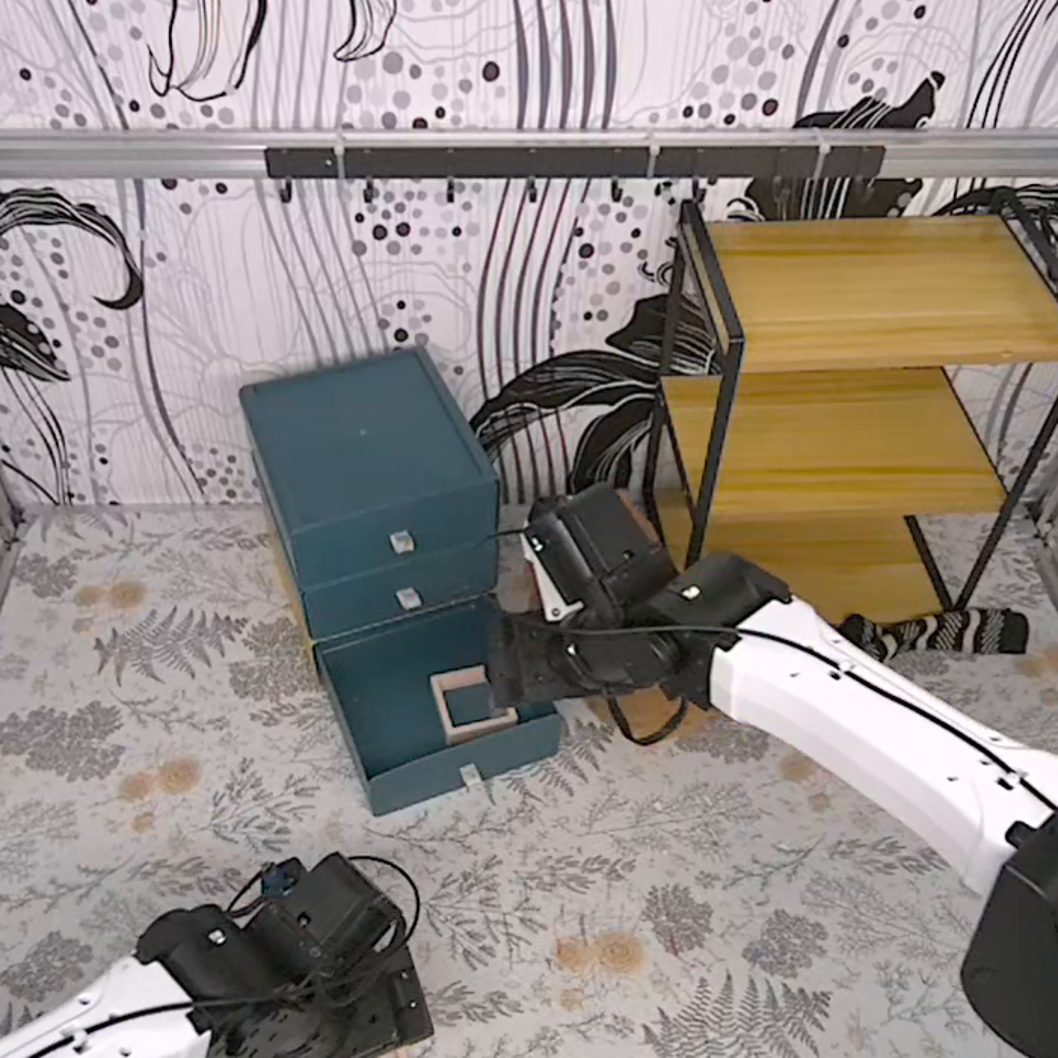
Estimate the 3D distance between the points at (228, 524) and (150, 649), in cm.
18.8
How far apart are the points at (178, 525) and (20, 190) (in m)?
0.386
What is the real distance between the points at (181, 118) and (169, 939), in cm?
68.8
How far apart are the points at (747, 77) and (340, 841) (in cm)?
73.5
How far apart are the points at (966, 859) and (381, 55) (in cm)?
74.8
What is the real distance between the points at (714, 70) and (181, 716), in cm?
74.7
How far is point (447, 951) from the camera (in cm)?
91.3
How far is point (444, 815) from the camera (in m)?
0.996
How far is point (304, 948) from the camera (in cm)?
63.5
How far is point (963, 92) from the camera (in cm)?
92.6
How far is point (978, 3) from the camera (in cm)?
86.9
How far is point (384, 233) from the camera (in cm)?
102.3
